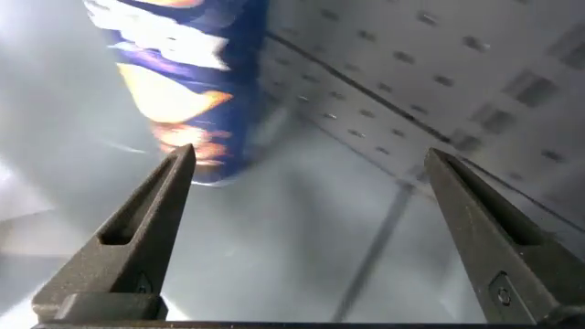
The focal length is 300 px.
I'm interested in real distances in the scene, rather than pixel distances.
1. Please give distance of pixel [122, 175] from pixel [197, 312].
~11.1 centimetres.
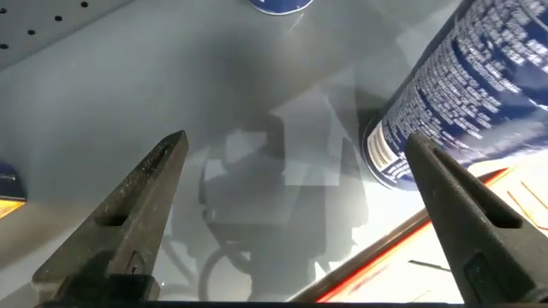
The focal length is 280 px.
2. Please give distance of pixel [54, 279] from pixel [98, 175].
~17.6 centimetres.
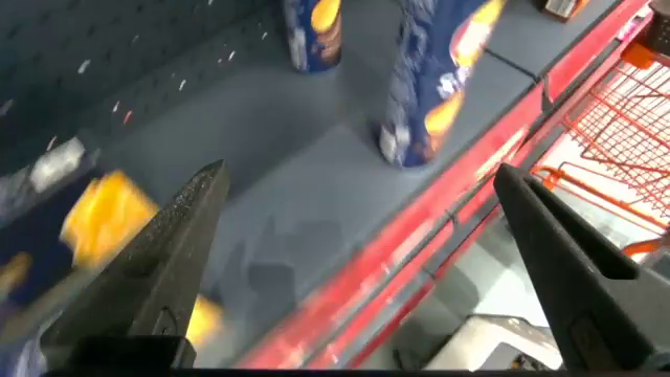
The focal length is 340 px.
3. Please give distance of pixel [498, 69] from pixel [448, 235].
~23.6 centimetres.
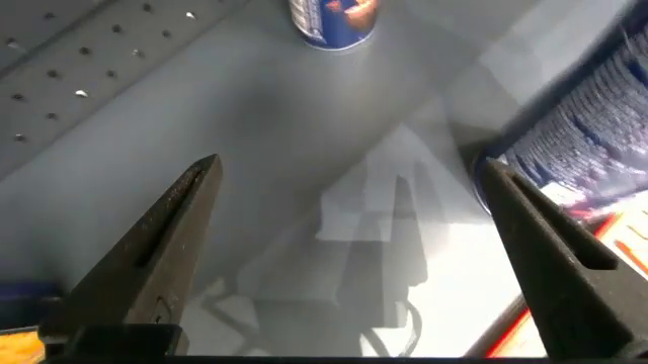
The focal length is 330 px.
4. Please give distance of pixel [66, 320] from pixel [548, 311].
~11.4 centimetres.
